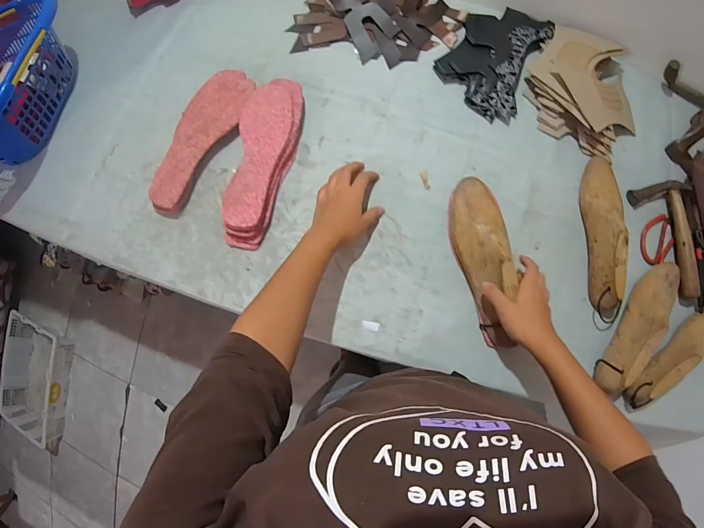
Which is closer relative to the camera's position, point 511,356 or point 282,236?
point 511,356

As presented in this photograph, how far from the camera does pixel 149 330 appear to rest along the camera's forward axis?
4.415 ft

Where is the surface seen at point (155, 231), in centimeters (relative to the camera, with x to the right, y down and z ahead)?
(-32.2, -5.7, 61.1)

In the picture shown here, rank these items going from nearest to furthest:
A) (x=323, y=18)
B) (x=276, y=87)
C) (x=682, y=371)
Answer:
(x=682, y=371) < (x=276, y=87) < (x=323, y=18)

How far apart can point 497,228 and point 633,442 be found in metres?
0.325

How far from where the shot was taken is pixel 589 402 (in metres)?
0.352

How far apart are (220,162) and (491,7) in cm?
57.4

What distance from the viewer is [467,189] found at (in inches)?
22.12

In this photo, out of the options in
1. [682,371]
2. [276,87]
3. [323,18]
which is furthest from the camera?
[323,18]

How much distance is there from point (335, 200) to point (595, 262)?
0.388 metres

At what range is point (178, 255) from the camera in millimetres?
598

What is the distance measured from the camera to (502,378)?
52.5 centimetres

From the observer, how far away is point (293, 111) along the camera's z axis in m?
0.602

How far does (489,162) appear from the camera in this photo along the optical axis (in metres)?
0.592

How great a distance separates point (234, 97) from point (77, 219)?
1.200ft

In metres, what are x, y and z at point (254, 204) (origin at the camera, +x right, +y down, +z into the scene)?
(-0.140, -0.085, 0.566)

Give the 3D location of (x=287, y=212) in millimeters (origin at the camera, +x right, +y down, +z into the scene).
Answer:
(-98, -77, 604)

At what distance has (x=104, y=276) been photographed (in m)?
1.175

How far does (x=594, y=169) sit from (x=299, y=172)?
467 mm

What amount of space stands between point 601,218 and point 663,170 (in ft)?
0.767

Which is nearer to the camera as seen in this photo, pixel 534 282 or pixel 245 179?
pixel 534 282

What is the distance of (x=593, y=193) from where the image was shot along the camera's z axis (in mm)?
537

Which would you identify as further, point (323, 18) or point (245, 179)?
point (323, 18)
